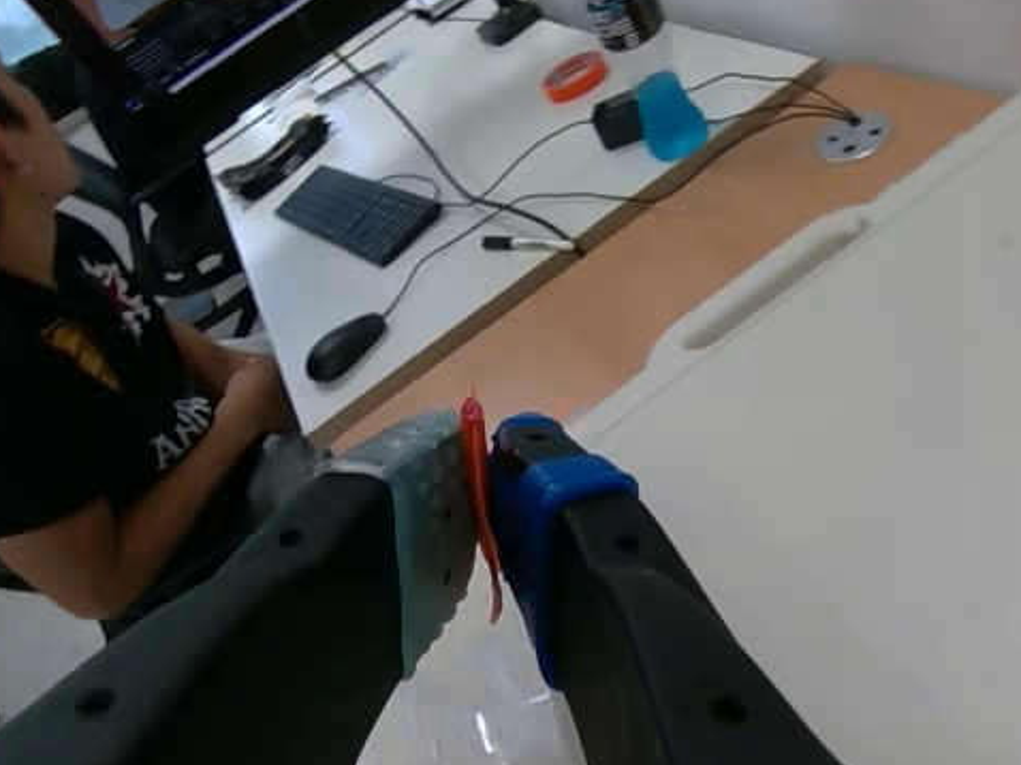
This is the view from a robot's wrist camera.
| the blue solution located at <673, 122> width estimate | 56 mm |
